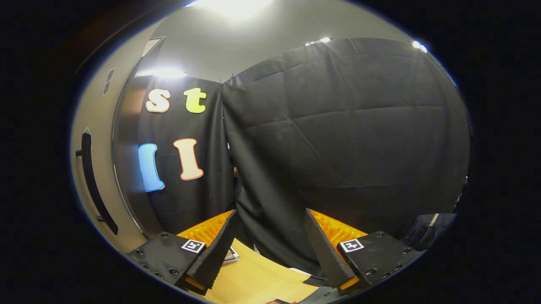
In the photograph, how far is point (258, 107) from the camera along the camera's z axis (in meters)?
0.76

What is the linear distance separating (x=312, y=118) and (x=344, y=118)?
152 millimetres

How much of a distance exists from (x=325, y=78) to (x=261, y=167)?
0.66 metres

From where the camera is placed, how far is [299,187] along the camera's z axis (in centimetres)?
65.3

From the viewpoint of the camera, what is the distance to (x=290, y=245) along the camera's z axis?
0.72 meters

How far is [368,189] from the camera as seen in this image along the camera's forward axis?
1.499 ft

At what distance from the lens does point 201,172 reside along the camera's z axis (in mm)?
857

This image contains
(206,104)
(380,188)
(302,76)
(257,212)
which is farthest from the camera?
(206,104)

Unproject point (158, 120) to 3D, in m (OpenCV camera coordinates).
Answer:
(-0.746, -0.266, 0.630)

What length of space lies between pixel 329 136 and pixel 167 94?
1.11 metres

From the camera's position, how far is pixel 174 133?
73.5cm

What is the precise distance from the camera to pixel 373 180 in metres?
0.44

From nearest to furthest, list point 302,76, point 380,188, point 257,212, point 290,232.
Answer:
point 380,188, point 302,76, point 290,232, point 257,212

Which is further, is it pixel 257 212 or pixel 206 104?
pixel 206 104

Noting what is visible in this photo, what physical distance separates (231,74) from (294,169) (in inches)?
45.95

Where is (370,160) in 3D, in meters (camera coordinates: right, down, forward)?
(0.413, 0.023, 0.448)

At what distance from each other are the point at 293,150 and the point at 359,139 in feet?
1.04

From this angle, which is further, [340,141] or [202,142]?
[202,142]

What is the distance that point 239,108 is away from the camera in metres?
0.87

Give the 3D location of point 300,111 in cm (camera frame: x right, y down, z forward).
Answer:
(14.5, -24.2, 60.5)

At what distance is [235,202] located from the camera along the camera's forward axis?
3.227ft

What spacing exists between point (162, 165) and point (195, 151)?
0.914 feet

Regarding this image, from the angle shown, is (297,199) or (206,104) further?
(206,104)
